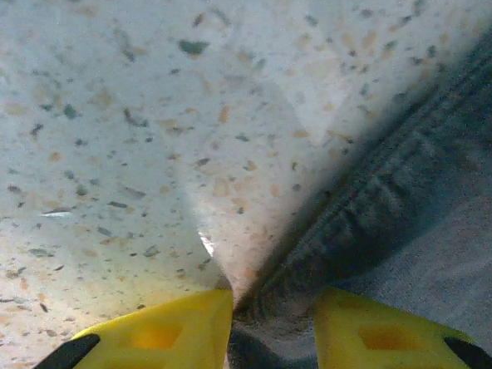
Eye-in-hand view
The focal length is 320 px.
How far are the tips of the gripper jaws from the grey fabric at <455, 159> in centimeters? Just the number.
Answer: 6.1
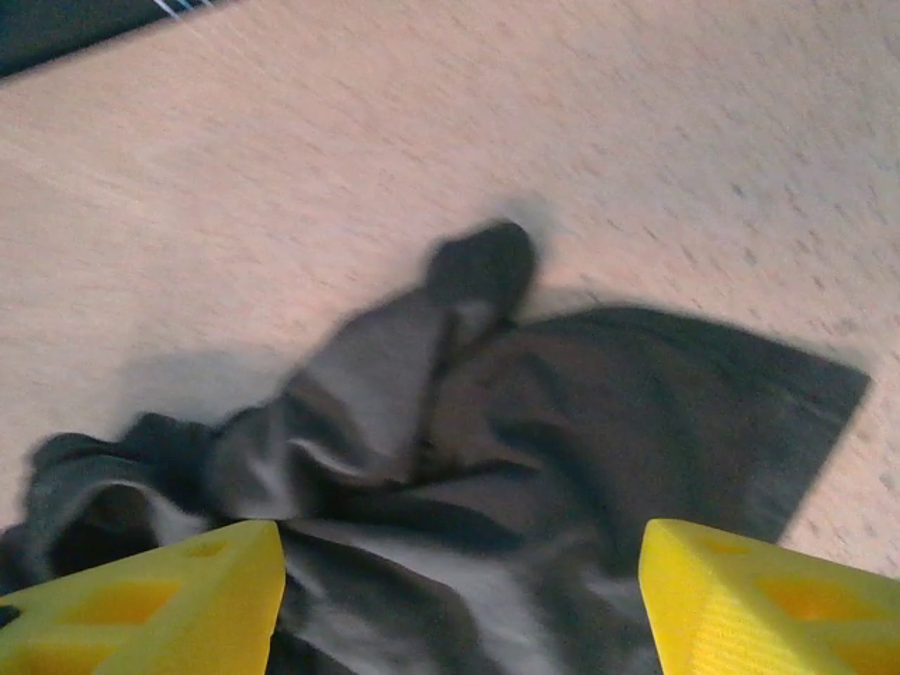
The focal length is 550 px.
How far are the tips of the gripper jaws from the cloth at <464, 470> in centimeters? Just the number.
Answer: 14.6
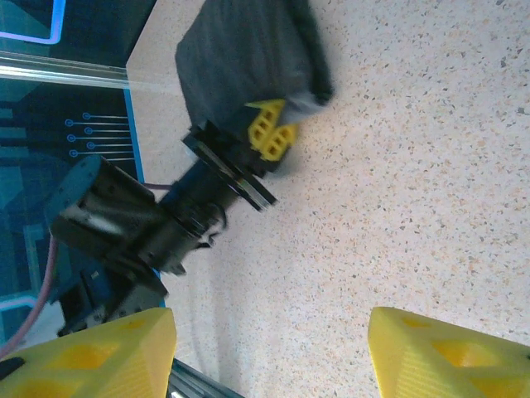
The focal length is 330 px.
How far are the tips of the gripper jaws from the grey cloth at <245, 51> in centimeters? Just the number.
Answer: 31.3
